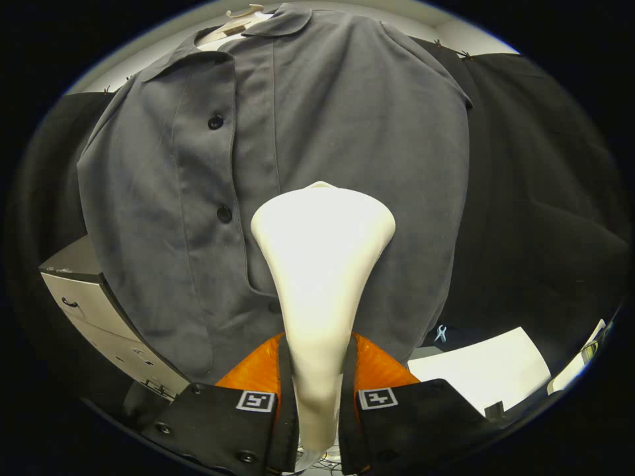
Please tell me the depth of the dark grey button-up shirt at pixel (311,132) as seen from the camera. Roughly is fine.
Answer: 172 millimeters
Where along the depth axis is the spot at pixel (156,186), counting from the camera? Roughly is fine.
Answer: 178 millimeters
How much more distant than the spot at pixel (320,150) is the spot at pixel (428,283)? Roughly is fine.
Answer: 29 millimeters
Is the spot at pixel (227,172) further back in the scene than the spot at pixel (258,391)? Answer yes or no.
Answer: yes
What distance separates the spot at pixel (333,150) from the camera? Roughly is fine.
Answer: 174 millimeters
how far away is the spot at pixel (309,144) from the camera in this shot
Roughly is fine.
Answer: 175 millimeters
